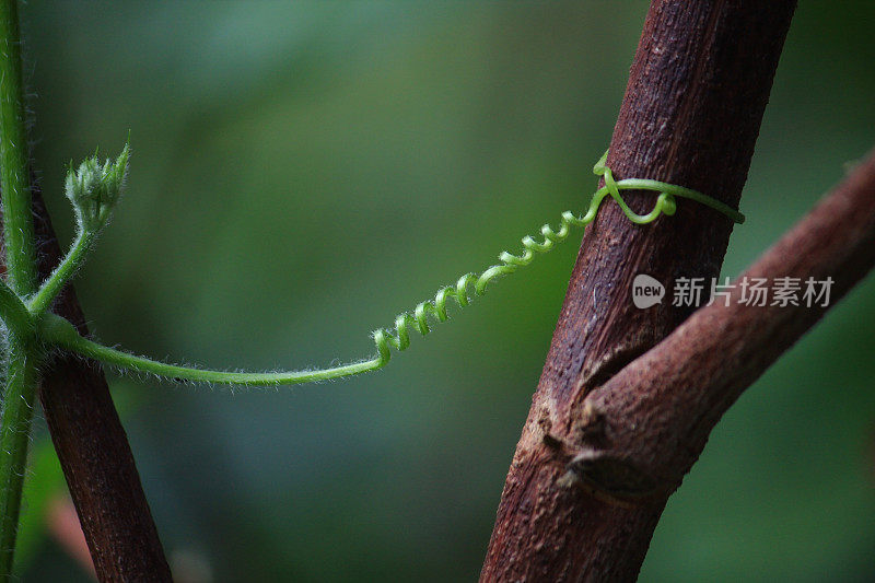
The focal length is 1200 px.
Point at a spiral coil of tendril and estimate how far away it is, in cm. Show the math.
Location: (423, 311)
Edges: (46, 338), (730, 207)
Apparent size = √((730 - 46)² + (338 - 207)²) = 696 px
True size ≈ 9.5 cm
Distance = focal length × true size / apparent size = 1200 × 9.5 / 696 = 16.4 cm
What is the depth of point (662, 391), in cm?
13.7
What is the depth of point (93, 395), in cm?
17.1
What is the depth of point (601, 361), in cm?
15.0
